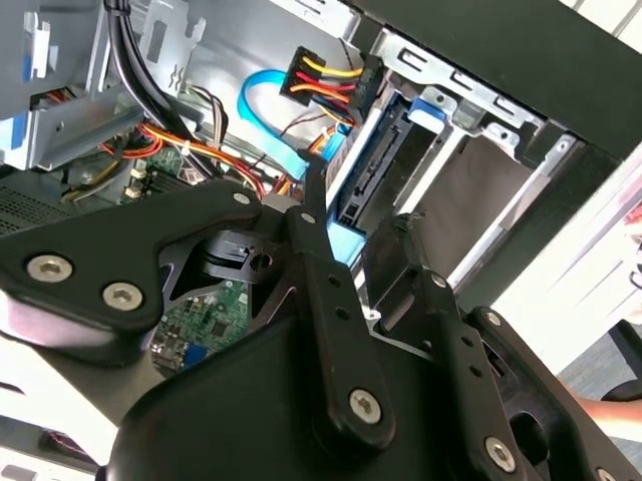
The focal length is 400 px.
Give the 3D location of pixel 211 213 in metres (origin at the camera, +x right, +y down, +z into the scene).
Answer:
(-0.027, -0.006, 0.097)

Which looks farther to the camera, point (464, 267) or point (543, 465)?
point (464, 267)

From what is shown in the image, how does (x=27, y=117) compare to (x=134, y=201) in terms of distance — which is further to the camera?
(x=27, y=117)

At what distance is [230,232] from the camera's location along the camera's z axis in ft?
0.330

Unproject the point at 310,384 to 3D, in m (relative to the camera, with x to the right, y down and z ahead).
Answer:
(-0.002, 0.025, 0.069)

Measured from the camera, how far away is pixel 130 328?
6.2cm

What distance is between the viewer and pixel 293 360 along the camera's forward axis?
0.241 ft

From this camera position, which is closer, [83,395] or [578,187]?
[83,395]

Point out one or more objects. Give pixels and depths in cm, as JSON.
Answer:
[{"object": "disk", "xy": [372, 175], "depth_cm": 20.4}]

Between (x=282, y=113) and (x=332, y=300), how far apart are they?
288mm

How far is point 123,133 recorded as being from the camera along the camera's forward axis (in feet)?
1.053

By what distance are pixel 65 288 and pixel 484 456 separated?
73 millimetres

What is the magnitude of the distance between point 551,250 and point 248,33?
1.134 ft

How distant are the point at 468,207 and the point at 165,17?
24.0cm

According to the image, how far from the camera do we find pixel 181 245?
0.086 meters

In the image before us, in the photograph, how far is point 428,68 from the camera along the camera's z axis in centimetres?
16.3

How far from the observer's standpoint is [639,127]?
0.165 m

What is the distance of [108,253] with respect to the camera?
2.84 inches
